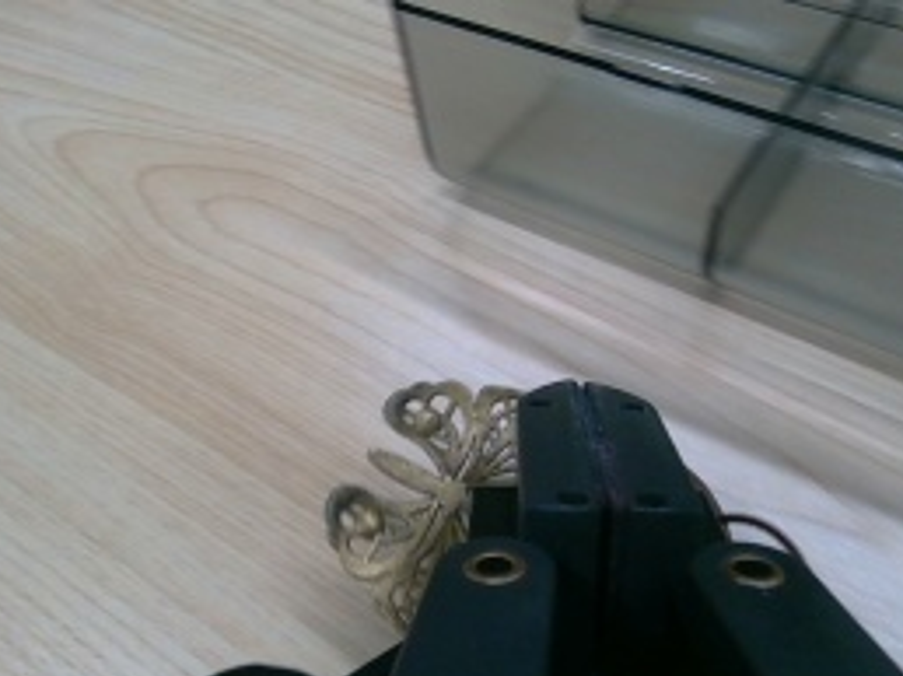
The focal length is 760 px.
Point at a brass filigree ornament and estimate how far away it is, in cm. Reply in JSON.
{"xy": [390, 534], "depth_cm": 10.3}
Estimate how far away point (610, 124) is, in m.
0.121
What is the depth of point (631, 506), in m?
0.077
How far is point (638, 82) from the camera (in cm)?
10.9
